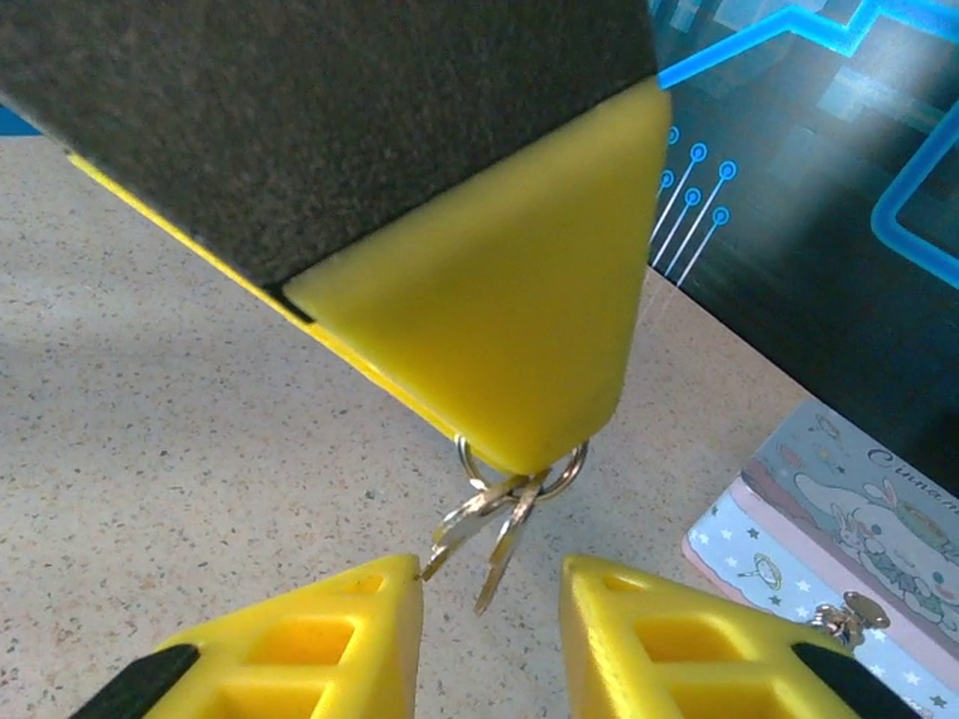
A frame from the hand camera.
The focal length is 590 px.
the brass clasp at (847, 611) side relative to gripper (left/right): right
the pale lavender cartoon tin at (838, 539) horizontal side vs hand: right
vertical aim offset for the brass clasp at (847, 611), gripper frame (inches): 6.8 down
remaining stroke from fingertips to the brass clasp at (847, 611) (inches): 5.6
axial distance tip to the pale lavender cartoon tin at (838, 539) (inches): 6.3
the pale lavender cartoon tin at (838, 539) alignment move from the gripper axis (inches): 7.1 right, 5.5 down
